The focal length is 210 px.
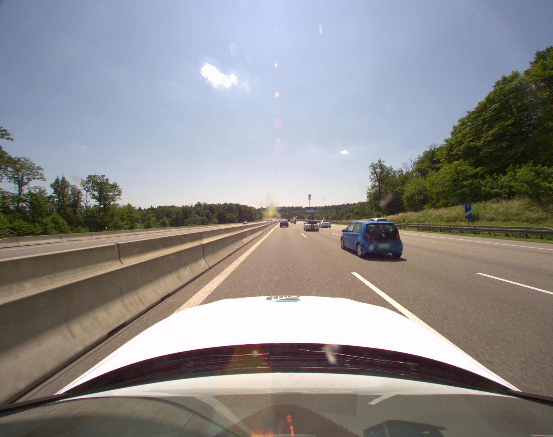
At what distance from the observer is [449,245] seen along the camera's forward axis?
11.9 meters

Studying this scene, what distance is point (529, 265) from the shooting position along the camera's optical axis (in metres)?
6.68

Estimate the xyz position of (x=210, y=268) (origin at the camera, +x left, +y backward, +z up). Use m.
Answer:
(2.22, -6.54, -1.61)

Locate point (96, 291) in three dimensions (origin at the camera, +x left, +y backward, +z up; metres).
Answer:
(2.45, -2.76, -0.98)

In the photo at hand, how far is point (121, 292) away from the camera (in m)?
3.17

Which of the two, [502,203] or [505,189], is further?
[505,189]

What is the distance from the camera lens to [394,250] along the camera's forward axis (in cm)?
669

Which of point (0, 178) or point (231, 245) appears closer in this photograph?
point (231, 245)

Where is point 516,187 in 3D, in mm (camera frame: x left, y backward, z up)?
(-21953, -19250, 2737)

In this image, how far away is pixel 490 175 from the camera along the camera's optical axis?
25970 millimetres

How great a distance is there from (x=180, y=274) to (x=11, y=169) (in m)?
75.0

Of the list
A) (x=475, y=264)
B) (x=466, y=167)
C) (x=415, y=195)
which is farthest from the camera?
(x=415, y=195)

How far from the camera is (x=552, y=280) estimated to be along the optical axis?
504 cm

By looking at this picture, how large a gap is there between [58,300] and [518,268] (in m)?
10.4

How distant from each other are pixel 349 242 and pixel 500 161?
30241 mm

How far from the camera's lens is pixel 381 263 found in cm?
708

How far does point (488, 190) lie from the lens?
83.8 feet

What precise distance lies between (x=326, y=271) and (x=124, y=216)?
313ft

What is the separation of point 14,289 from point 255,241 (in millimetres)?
11442

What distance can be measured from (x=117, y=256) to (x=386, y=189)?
2887 inches

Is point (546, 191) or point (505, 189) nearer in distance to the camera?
point (546, 191)

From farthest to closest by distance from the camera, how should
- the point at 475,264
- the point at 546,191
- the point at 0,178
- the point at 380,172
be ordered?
the point at 380,172
the point at 0,178
the point at 546,191
the point at 475,264

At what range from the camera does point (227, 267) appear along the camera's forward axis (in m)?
6.78
